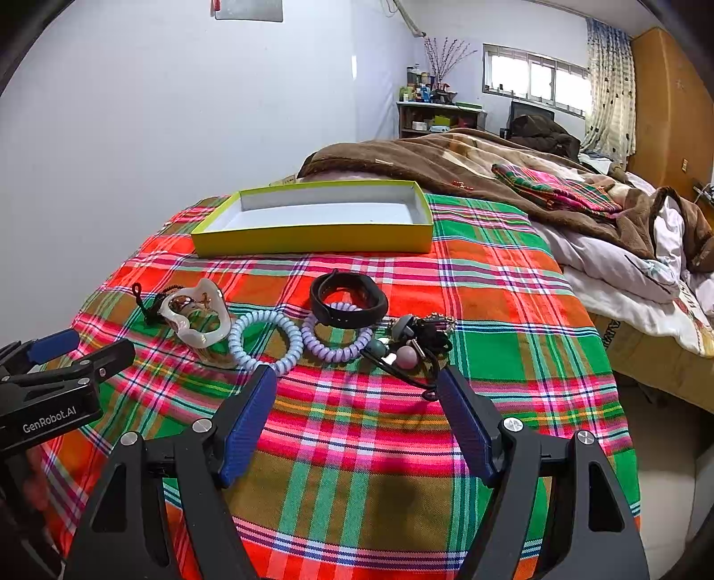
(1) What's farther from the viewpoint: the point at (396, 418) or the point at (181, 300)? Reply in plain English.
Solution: The point at (181, 300), I'd say.
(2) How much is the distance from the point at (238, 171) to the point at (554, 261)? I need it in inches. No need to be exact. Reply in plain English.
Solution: I get 46 inches.
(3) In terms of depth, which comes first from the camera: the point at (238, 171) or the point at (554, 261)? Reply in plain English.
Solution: The nearer one is the point at (554, 261).
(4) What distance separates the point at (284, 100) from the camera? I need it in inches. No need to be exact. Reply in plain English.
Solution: The point at (284, 100) sits about 41 inches away.
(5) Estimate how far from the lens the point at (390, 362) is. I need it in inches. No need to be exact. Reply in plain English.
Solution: Looks like 7 inches.
